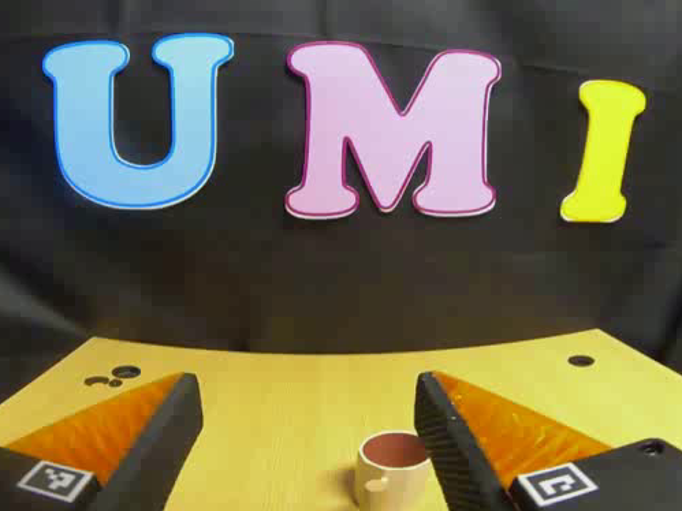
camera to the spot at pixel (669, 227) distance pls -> Around 750 mm
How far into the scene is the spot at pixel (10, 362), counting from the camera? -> Around 658 mm
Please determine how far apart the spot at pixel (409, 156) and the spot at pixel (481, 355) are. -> Around 434 mm
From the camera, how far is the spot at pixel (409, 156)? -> Around 672 mm
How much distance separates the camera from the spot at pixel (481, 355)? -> Around 771 mm
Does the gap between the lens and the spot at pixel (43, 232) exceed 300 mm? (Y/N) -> Y
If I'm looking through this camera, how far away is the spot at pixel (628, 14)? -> Around 591 mm
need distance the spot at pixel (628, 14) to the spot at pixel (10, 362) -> Around 1436 mm
